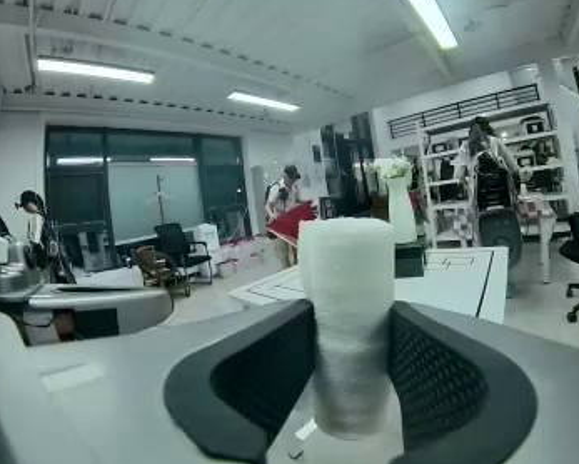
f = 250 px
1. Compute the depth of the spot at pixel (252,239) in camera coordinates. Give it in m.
4.70
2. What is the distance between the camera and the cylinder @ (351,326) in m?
0.09
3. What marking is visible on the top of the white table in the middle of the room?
Black lines
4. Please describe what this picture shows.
A gripper with black fingers holds an upright white roll in a bright indoor workspace, where several people, tables, chairs and shelves are visible in the background.
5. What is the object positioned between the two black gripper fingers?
A white paper-like roll
